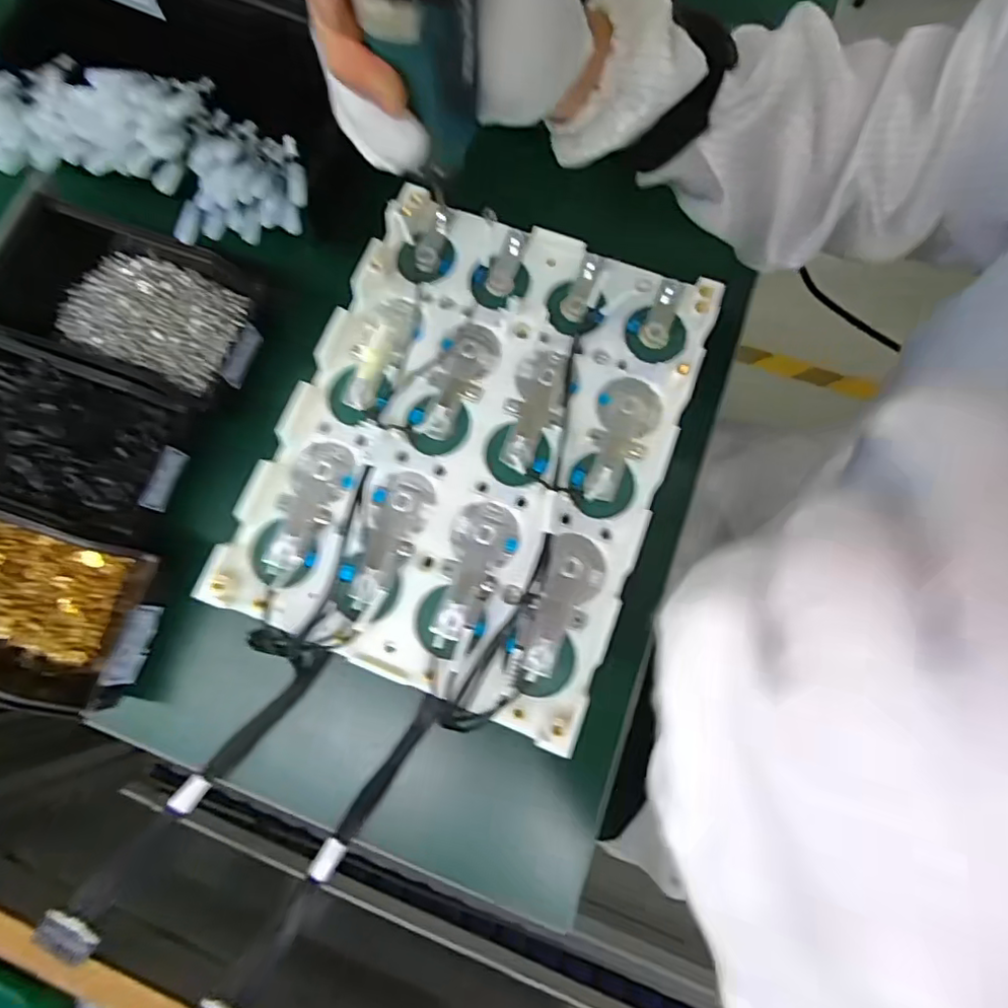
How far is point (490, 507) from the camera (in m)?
0.277
